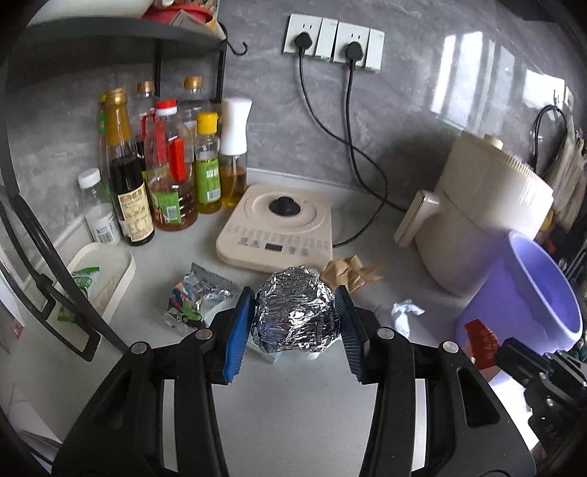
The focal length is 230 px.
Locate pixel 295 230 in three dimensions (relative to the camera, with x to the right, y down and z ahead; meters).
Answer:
(0.004, -0.009, 0.362)

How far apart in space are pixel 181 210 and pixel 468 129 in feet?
1.964

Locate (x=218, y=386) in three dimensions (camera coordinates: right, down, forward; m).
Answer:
(-0.077, 0.155, 0.186)

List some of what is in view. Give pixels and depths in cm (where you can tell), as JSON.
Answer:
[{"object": "black shelf", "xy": [120, 37]}, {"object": "beige cooktop", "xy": [276, 235], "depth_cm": 34.7}, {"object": "cream air fryer", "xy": [484, 212], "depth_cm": 23.7}, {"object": "desk", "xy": [293, 422], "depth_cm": 16.7}, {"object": "crumpled foil ball", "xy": [293, 316], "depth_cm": 9.8}, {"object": "white tray", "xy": [101, 279], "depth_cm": 22.8}]

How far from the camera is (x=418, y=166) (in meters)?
0.418

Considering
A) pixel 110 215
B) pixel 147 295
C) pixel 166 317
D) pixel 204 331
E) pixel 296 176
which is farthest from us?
pixel 296 176

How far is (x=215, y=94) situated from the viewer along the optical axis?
0.361 m

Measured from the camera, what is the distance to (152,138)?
0.265 m

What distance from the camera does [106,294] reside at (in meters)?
0.213

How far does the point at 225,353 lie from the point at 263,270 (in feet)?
0.763

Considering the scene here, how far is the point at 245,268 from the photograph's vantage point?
1.047 ft

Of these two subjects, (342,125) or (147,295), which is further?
(342,125)

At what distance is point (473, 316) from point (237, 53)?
563mm

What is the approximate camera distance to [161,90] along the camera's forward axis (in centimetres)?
35.4

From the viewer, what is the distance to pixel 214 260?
32.4cm

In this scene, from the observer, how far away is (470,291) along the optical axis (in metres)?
0.296

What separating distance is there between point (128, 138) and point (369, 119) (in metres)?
0.415

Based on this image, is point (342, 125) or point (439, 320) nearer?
point (439, 320)
